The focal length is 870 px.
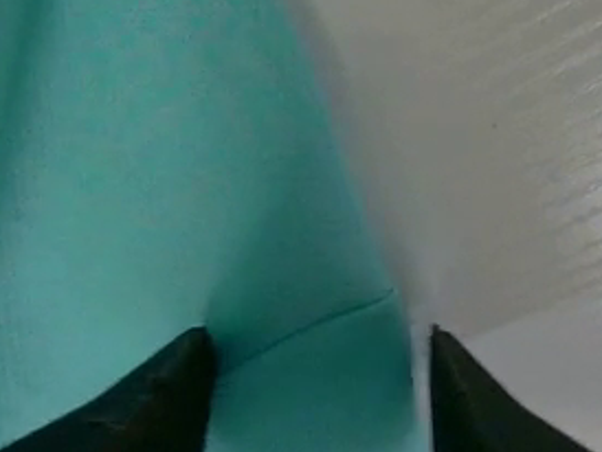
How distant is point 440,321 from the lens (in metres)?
0.149

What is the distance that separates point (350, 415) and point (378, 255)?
0.031 meters

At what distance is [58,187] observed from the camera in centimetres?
13.6

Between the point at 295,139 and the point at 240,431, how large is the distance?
0.055 m

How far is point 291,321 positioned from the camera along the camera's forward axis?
14.6 centimetres

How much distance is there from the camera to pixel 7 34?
127mm

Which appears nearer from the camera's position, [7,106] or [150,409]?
[150,409]

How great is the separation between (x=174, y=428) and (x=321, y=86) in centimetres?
5.5

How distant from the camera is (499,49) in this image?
5.10 inches

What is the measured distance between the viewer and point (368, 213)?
141mm

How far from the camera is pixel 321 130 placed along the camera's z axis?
13.3 cm

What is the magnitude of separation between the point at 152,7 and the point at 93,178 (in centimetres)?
2.8

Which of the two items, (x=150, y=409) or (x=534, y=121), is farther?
(x=534, y=121)

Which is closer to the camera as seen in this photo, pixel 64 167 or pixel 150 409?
pixel 150 409

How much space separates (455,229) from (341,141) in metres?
0.024

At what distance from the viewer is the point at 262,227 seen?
0.139 metres

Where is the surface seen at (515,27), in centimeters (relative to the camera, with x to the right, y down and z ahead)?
(3.2, -3.0, 12.8)

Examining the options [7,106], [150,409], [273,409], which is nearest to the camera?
[150,409]

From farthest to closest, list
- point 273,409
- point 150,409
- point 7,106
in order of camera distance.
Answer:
1. point 273,409
2. point 7,106
3. point 150,409

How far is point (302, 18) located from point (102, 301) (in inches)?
2.21

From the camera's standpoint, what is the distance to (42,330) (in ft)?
0.480

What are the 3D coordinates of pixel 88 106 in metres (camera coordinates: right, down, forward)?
(-0.032, -0.018, 0.131)

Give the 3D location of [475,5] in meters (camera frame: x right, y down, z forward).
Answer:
(0.026, -0.033, 0.127)
